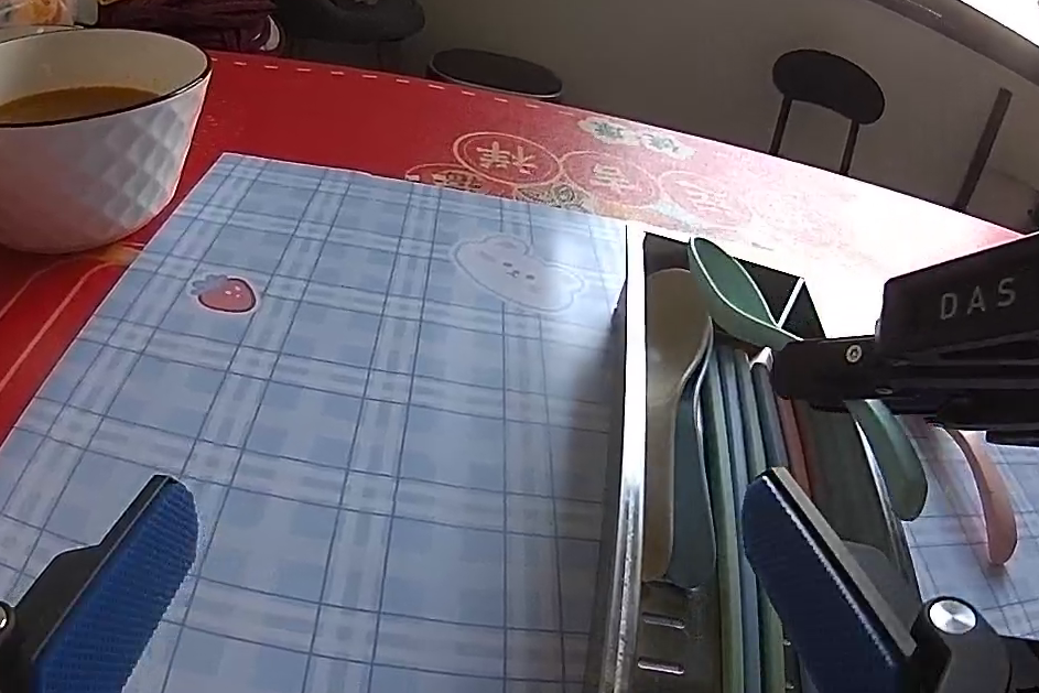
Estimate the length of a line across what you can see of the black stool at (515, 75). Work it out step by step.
Real size ≈ 22.7 cm
Edge pixels: (432, 59), (562, 85)
Size in pixels = sqrt((562 - 432)^2 + (85 - 59)^2) = 133 px
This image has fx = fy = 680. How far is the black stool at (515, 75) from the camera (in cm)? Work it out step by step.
Distance from the camera = focal length * real size / size in pixels = 680 * 22.7 / 133 = 116.1 cm
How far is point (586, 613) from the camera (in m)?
0.177
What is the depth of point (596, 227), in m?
0.383
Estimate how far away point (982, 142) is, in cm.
125.7
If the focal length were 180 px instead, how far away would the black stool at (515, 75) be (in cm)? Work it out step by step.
Distance from the camera = focal length * real size / size in pixels = 180 * 22.7 / 133 = 30.7 cm
